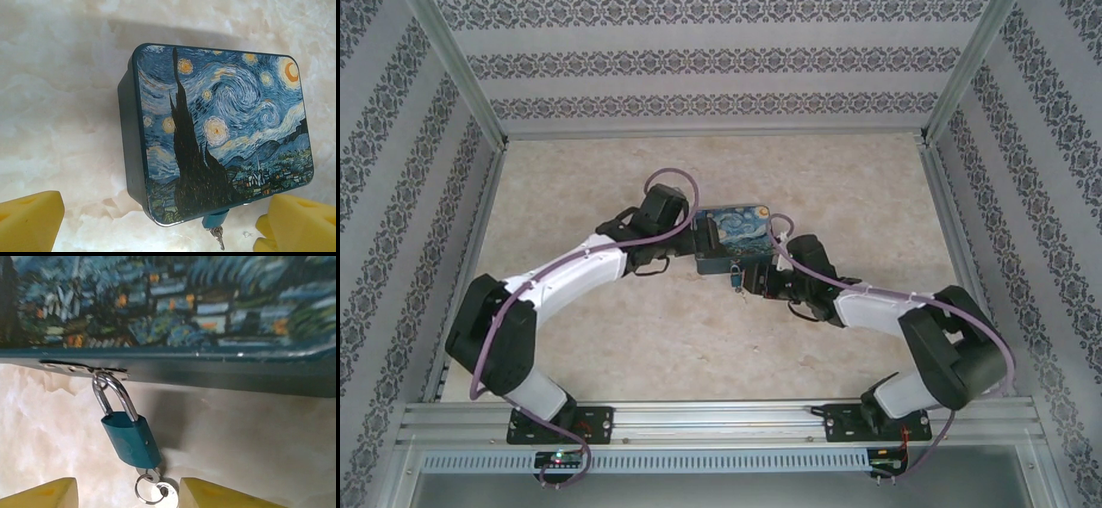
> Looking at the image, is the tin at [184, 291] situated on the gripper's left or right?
right
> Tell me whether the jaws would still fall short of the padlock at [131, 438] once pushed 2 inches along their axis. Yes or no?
no
